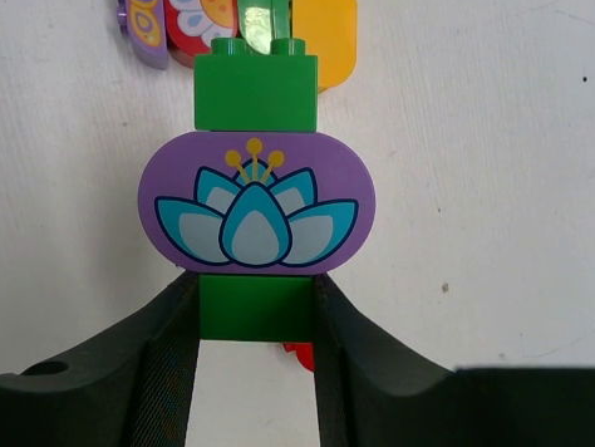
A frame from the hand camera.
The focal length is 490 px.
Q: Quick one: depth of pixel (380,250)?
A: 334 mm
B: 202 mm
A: A: 334 mm
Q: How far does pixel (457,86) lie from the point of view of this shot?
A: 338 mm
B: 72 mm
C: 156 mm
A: A: 338 mm
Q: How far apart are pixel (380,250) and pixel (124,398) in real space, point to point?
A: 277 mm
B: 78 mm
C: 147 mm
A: A: 277 mm
